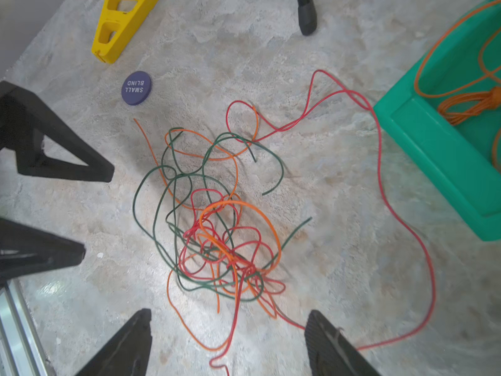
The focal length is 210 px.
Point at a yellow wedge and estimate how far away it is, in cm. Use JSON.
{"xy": [116, 29], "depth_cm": 33.6}
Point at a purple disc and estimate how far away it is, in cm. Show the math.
Pixel: (136, 88)
Opposite edges: (126, 103), (146, 72)
Apparent span = √((146 − 126)² + (103 − 72)²) = 37 px
Real span ≈ 5.1 cm
Depth = focal length × real span ÷ apparent span = 210 × 5.1 ÷ 37 = 28.9 cm
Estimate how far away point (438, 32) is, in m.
0.206
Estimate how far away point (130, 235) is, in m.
0.266
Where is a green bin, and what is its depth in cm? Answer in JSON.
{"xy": [442, 156], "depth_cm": 15.4}
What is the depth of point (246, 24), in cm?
27.4
